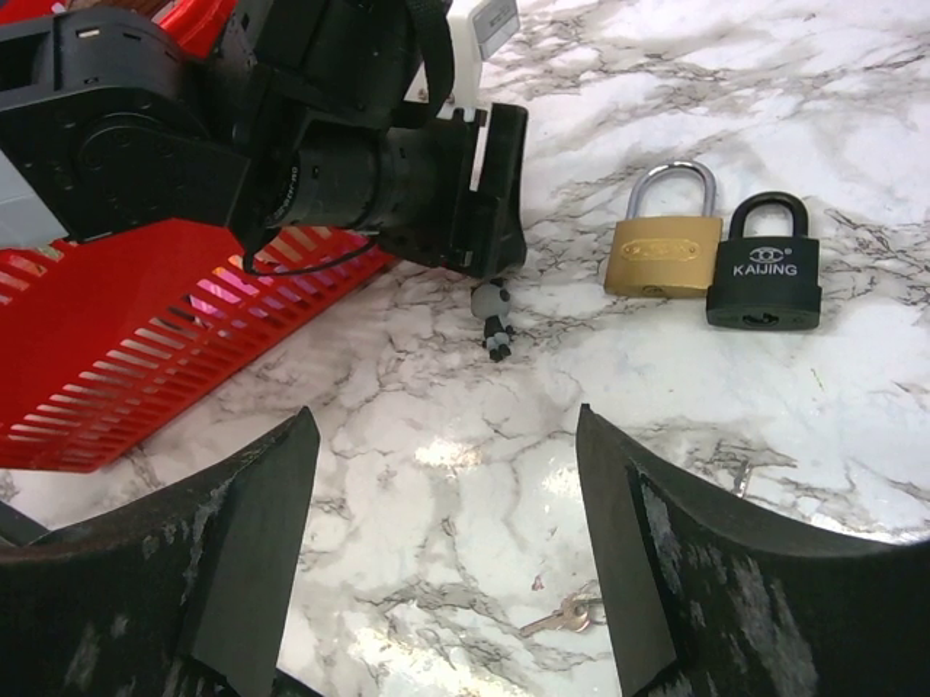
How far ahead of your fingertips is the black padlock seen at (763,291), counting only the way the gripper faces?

14.1 centimetres

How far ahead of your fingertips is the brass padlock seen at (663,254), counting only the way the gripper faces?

19.2 centimetres

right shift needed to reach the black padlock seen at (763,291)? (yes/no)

Yes

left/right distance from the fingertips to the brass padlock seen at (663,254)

Right 12.8 centimetres

